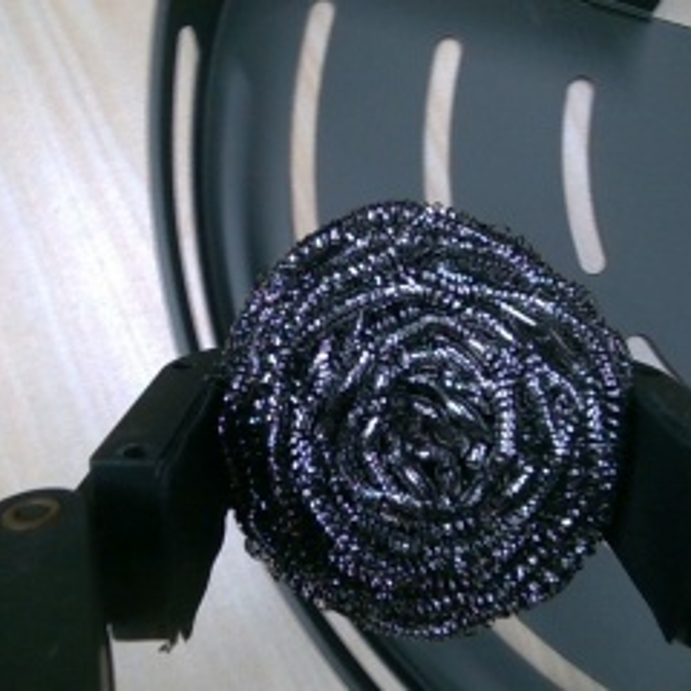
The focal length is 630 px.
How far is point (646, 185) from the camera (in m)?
0.180
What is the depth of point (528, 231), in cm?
18.3
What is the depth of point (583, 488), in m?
0.068
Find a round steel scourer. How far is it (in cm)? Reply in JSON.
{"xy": [427, 361], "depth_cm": 6.6}
